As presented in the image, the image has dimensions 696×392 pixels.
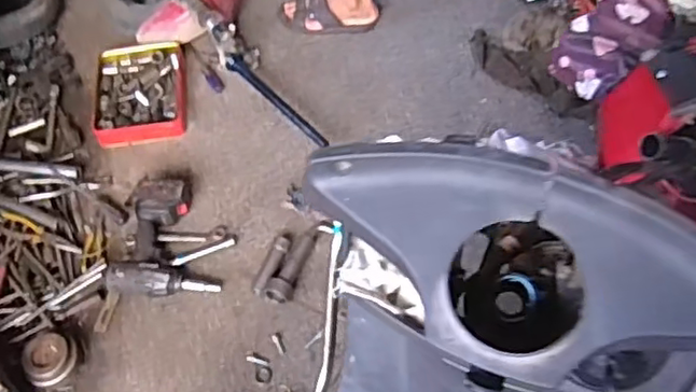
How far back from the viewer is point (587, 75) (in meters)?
0.989

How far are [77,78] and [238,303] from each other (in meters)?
0.759

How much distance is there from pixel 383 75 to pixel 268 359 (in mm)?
745

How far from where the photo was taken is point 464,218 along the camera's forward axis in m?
0.472

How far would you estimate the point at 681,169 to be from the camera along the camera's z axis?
0.749m

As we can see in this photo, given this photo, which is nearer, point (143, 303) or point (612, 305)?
point (612, 305)

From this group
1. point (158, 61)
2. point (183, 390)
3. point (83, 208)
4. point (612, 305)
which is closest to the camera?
point (612, 305)

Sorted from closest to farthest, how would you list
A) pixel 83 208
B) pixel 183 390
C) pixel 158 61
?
pixel 183 390 < pixel 83 208 < pixel 158 61

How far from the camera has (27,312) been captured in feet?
4.603

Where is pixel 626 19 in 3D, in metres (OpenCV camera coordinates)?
(0.376, -0.238, 0.931)

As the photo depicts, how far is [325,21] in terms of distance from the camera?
1.764 metres

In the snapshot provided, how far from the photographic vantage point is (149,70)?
172.2 centimetres

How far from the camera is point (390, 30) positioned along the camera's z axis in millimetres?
1765

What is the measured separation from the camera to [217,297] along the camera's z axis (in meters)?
1.438

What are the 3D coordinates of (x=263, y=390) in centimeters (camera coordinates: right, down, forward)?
(-16.3, 37.5, 132.8)

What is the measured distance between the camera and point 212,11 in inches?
64.23

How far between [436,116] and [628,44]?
2.371 ft

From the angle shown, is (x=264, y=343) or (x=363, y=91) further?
(x=363, y=91)

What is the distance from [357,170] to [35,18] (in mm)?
1576

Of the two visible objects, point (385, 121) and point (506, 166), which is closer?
point (506, 166)

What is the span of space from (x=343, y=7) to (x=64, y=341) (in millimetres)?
1001

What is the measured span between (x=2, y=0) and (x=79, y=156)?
43.6cm

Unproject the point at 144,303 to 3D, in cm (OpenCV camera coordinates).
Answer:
(-41.7, 22.0, 141.6)
